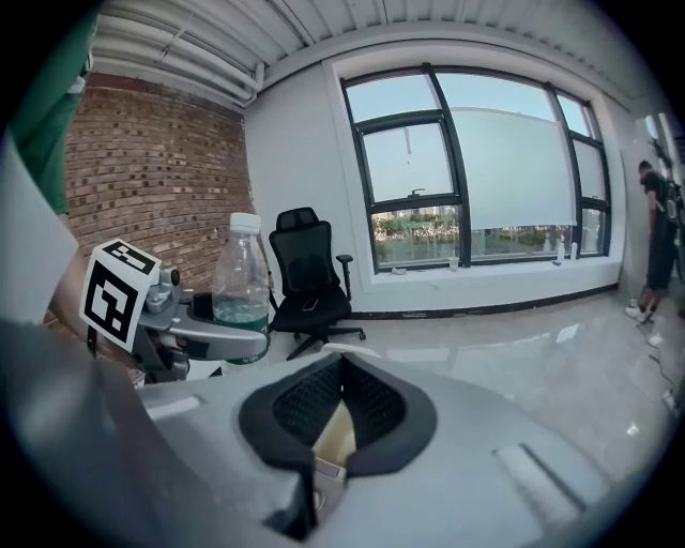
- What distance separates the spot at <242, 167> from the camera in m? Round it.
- About 1.3 meters
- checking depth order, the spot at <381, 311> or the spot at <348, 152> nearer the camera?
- The spot at <348, 152>
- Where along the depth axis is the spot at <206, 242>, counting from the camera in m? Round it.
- About 1.1 meters
